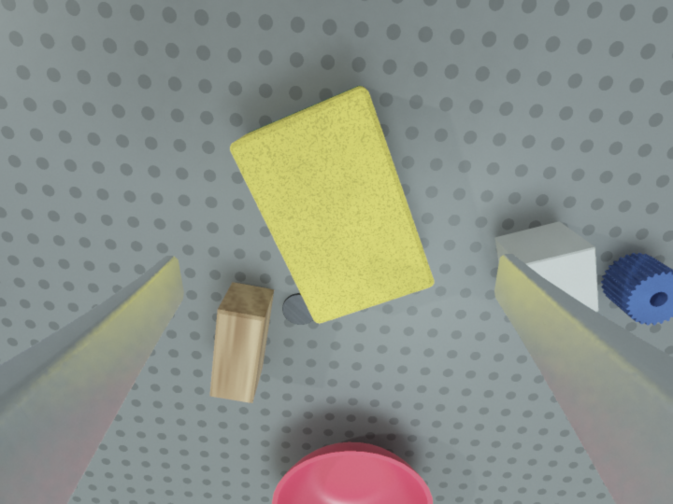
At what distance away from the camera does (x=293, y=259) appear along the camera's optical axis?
0.588ft

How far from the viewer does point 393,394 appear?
0.247 m

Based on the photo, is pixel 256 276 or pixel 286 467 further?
pixel 286 467

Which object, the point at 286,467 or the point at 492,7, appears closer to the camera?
the point at 492,7

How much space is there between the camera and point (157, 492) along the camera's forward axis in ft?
0.939

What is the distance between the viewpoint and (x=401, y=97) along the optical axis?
0.181 metres

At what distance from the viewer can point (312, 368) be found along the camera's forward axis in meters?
0.241

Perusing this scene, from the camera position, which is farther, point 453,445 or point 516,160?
point 453,445

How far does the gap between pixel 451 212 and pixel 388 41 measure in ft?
0.267

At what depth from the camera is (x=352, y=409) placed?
0.252 metres

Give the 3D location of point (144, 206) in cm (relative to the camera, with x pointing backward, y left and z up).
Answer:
(-20.4, 9.4, 2.2)

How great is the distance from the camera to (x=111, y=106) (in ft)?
0.609

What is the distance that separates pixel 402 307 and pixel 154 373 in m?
0.149

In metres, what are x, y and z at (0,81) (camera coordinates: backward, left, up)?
(-0.183, 0.147, 0.074)

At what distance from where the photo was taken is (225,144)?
0.191 metres

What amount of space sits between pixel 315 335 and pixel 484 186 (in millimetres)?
117

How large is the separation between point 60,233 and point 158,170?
0.064 meters

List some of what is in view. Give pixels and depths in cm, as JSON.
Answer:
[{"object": "sponge", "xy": [335, 205], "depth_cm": 16.9}, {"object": "coin", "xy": [296, 310], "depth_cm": 22.3}, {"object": "gear", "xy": [638, 287], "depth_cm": 19.1}, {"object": "block", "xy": [240, 342], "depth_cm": 19.9}, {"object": "bowl", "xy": [351, 478], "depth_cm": 27.0}]
